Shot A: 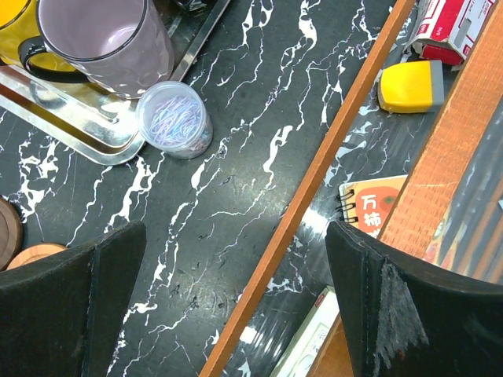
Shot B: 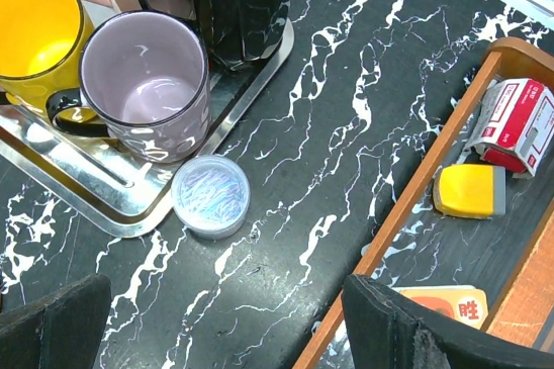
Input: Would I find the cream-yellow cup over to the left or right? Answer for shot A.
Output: left
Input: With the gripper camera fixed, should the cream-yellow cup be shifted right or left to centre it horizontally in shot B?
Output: right
